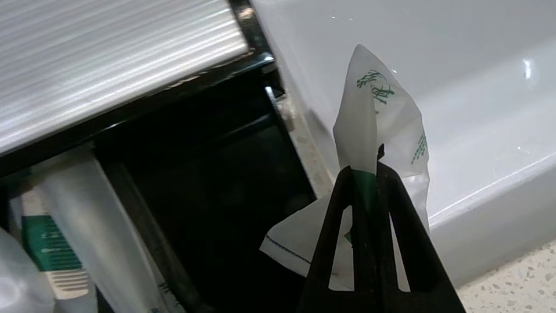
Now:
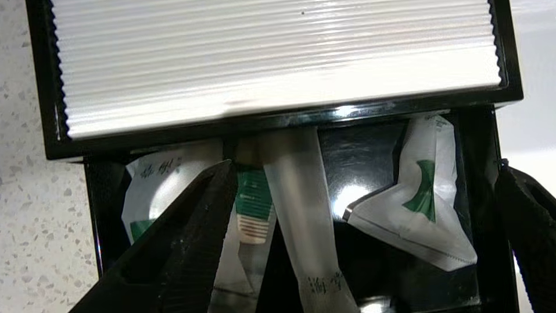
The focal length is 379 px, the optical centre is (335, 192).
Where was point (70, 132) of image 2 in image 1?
out of view
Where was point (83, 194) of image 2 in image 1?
out of view
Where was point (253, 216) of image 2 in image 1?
[67, 269]
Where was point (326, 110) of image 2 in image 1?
[50, 141]
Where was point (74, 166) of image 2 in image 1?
out of view
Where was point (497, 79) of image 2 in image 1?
[242, 44]
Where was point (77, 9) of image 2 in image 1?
out of view
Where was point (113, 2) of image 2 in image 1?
out of view
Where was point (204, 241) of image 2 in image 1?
on the gripper
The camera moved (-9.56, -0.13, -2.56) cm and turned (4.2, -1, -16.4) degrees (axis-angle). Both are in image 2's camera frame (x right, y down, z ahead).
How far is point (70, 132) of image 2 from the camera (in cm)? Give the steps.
Same point in image 1: out of view, so can't triangulate
Depth by eye ≈ 16.8 cm
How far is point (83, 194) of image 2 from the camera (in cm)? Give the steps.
Same point in image 1: out of view, so can't triangulate
Depth by eye ≈ 23.2 cm
